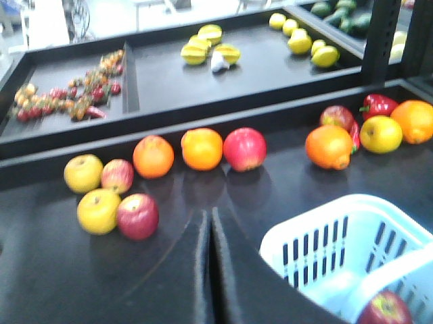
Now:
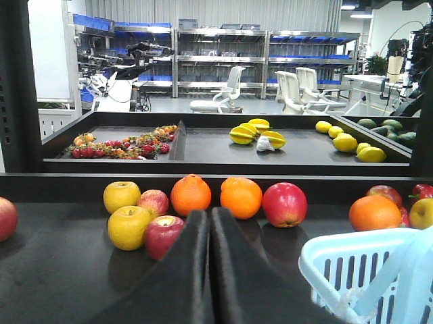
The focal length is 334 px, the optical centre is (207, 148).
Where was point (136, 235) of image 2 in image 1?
[108, 221]
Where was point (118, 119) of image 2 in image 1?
[56, 54]
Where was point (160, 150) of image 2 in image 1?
[110, 92]
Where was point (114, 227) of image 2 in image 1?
[84, 218]
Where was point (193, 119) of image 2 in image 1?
[138, 38]
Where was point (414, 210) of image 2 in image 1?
[364, 130]
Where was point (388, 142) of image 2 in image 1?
[341, 38]
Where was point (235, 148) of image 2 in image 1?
[189, 71]
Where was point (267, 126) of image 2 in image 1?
[219, 34]
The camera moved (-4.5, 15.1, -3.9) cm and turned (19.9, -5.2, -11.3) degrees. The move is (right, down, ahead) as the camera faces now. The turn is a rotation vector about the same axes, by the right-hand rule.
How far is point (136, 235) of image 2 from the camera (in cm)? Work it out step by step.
Same point in image 1: (108, 221)
Lens distortion: small
Without the rotation = (108, 221) rotated by (-19.9, 5.2, 11.3) degrees = (103, 332)
Shift in y = 332 − 235 = 97 px
Pixels from centre = 332 − 148 = 184 px
Depth = (focal length × move down − pixels from centre × move ahead) / shift = (334 × 15.1 − 184 × (-3.9)) / 97 = (5043.4 − (-717.6)) / 97 = 5761 / 97 = 59.4 cm
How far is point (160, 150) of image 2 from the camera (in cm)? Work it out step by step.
Same point in image 1: (110, 92)
Lens distortion: small
Without the rotation = (110, 92) rotated by (-19.9, 5.2, 11.3) degrees = (144, 194)
Shift in y = 194 − 150 = 44 px
Pixels from centre = 194 − 148 = 46 px
Depth = (focal length × move down − pixels from centre × move ahead) / shift = (334 × 15.1 − 46 × (-3.9)) / 44 = (5043.4 − (-179.4)) / 44 = 5222.8 / 44 = 118.7 cm
